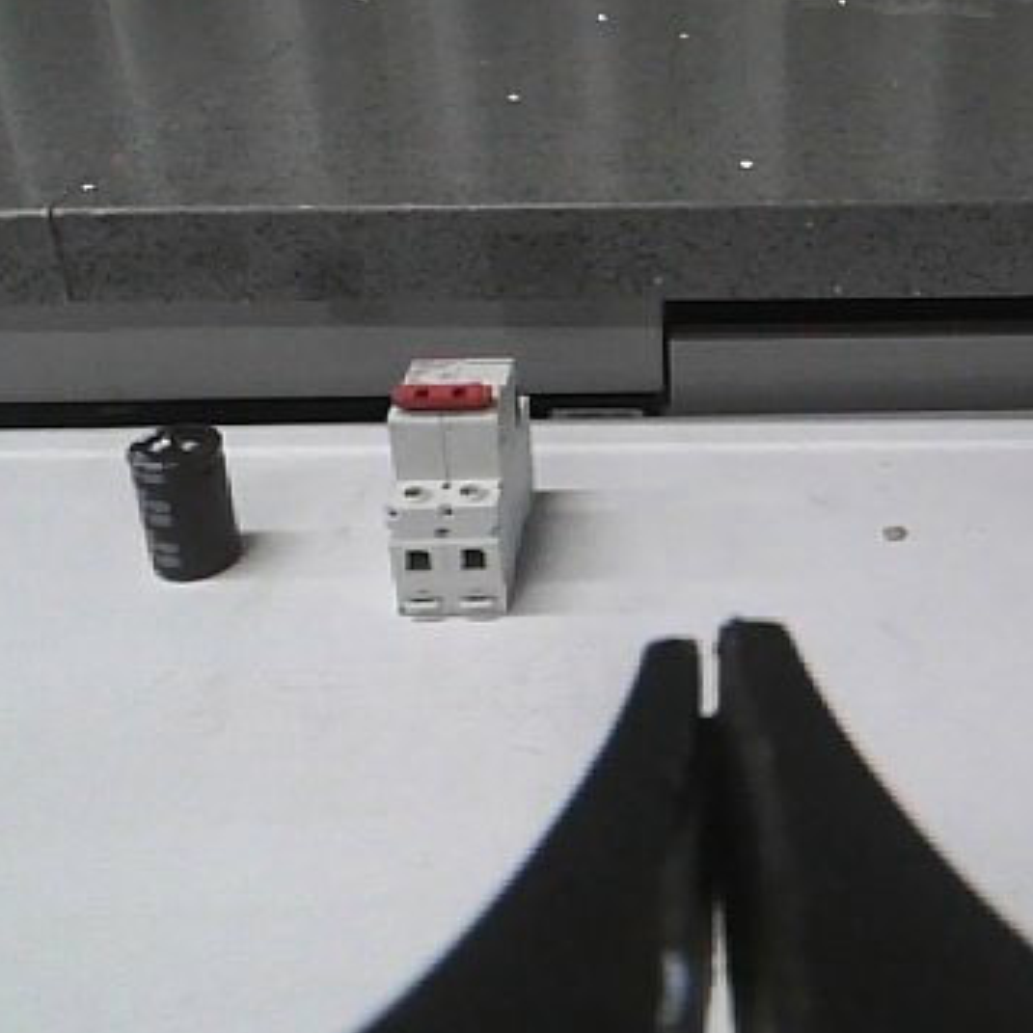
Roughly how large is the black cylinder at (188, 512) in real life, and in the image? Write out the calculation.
Real span ≈ 5.2 cm
Opposite edges: (169, 426), (202, 576)
Span in the image = √((202 - 169)² + (576 - 426)²) = 154 px
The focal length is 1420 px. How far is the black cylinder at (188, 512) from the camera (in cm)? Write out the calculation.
Distance = focal length × real span / span in the image = 1420 × 5.2 / 154 = 47.9 cm
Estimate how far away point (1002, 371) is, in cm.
58.1
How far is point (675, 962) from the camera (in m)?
0.070
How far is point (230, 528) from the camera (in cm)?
49.2
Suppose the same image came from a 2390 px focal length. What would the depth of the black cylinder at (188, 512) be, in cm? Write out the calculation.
Distance = focal length × real span / span in the image = 2390 × 5.2 / 154 = 80.7 cm
